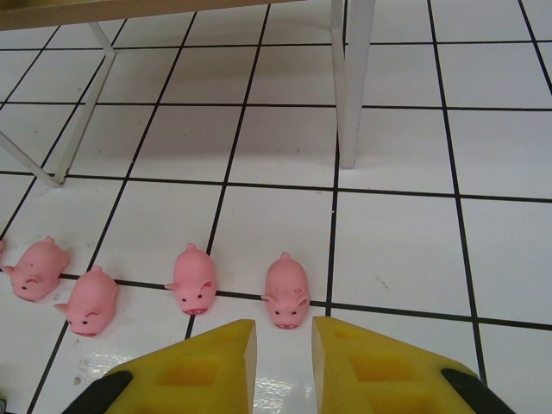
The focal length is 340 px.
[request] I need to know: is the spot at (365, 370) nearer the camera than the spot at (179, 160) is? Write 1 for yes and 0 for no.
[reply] 1
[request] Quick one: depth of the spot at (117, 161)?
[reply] From where the picture was taken, the spot at (117, 161) is about 341 millimeters away.
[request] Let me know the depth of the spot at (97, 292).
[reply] From the viewpoint of this photo, the spot at (97, 292) is 248 millimeters away.
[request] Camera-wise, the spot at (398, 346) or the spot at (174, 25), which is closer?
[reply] Checking the spot at (398, 346) against the spot at (174, 25), the one with less depth is the spot at (398, 346).
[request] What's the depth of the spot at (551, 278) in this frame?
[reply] The range from the camera to the spot at (551, 278) is 241 millimeters.
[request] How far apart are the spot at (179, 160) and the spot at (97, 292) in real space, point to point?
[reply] A string stretched from the spot at (179, 160) to the spot at (97, 292) would measure 143 millimeters.
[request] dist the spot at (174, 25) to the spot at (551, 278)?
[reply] As the crow flies, the spot at (174, 25) to the spot at (551, 278) is 489 millimeters.
